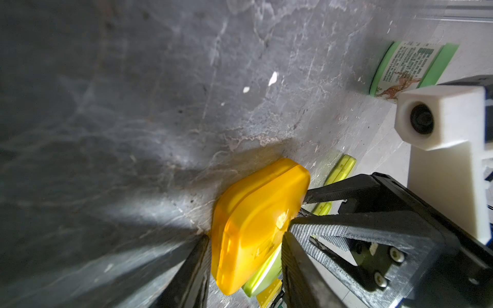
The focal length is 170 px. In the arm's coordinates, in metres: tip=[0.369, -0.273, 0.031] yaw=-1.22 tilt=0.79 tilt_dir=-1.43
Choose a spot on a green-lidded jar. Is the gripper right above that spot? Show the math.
Green-lidded jar: at (411, 69)
Going straight down, the gripper lands at: (245, 244)
Error right in the picture ~ 0.218 m
Error up in the picture ~ 0.053 m
Picture right, in the arm's axes = (cos(yaw), sin(yaw)) = (cos(-1.22), sin(-1.22)) = (0.344, -0.939)
Picture up, in the arm's axes = (-sin(yaw), cos(yaw)) = (0.939, 0.344)
Move = error right * picture right + error up * picture up = 0.218 * (0.344, -0.939) + 0.053 * (0.939, 0.344) = (0.125, -0.186) m
Target = tip + move = (0.369, -0.273) + (0.125, -0.186) = (0.494, -0.459) m
Distance to move = sqrt(0.125**2 + (-0.186)**2) = 0.224 m
Lined up (within 0.02 m)? 0.224 >= 0.02, so no
